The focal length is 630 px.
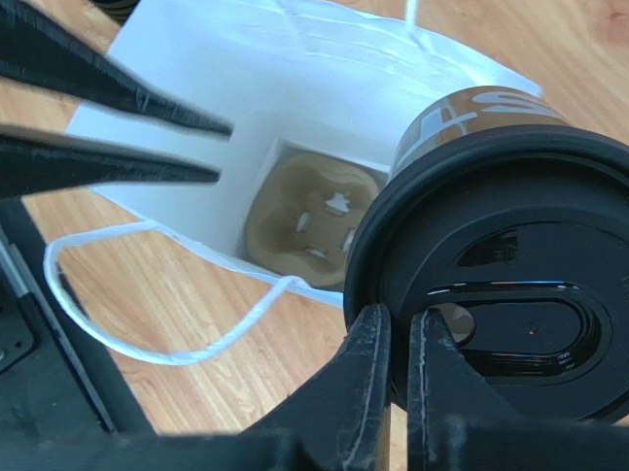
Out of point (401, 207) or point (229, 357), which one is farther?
point (229, 357)

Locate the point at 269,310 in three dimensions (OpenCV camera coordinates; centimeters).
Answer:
(-3.7, 6.6, 56.5)

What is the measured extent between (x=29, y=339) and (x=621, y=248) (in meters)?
0.590

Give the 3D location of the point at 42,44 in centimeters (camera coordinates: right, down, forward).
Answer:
(-6.5, -4.7, 16.3)

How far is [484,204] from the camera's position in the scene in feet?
0.428

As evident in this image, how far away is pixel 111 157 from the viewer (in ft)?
0.611

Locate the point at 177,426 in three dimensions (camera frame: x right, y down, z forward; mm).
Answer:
(-117, 167, 563)

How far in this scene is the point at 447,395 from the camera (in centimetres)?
8.8

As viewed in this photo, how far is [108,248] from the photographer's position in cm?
62.0

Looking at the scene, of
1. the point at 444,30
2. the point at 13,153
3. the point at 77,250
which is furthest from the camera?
the point at 77,250

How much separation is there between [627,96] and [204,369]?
44.3 centimetres

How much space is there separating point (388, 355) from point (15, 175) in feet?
0.364

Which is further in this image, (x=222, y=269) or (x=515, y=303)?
(x=222, y=269)

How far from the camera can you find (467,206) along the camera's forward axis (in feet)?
0.434

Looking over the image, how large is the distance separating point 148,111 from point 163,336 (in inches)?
16.75

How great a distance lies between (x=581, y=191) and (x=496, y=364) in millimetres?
47

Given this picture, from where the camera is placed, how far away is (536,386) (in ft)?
0.481

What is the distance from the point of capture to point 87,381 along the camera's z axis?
597 mm

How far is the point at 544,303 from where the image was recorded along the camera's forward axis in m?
0.138

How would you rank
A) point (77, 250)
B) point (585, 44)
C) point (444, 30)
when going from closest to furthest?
point (585, 44) < point (444, 30) < point (77, 250)

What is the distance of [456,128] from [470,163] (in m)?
0.025

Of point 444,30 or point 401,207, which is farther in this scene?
point 444,30

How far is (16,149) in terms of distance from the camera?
6.50 inches
